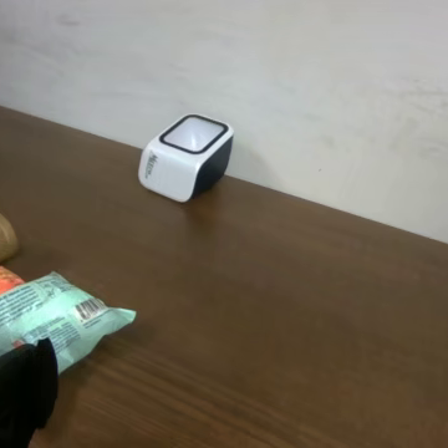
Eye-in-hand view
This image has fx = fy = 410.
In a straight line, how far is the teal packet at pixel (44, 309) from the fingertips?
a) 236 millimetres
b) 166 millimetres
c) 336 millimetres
a
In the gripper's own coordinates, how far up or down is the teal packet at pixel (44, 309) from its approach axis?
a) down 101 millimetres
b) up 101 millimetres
a
